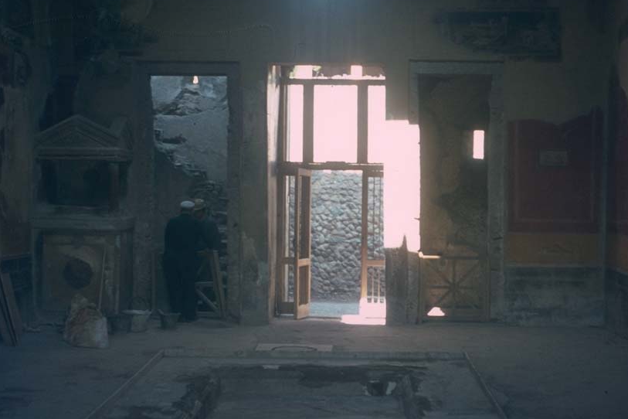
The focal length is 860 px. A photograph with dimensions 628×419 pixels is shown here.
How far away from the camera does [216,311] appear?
10494 mm

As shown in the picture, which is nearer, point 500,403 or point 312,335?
point 500,403

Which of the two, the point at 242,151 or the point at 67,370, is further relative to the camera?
the point at 242,151

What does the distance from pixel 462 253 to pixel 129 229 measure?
4013 mm

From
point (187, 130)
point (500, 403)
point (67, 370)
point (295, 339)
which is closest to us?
point (500, 403)

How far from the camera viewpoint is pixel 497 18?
32.5 ft

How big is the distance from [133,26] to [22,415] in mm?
5524

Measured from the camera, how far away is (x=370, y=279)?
15.1 m

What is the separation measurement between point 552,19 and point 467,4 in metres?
1.00

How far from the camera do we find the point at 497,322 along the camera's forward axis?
10025 millimetres

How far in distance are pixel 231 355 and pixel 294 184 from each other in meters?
3.65

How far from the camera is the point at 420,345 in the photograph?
8577 mm

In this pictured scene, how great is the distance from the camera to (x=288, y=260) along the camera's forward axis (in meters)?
11.1

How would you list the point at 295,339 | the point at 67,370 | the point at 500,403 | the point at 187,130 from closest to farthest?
the point at 500,403, the point at 67,370, the point at 295,339, the point at 187,130

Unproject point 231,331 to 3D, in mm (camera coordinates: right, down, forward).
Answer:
(-925, 1362, 9595)

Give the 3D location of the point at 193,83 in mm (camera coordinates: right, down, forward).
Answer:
(-1671, -1741, 11853)

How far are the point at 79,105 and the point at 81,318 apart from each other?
2860mm

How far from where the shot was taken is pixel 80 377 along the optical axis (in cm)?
698

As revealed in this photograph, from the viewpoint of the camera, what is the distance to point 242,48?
10012 mm

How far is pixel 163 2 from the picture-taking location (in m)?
10.0

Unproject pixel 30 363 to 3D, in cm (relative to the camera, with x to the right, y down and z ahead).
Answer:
(-248, 135, 752)

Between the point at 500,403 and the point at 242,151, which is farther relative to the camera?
the point at 242,151

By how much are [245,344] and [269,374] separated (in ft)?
4.58
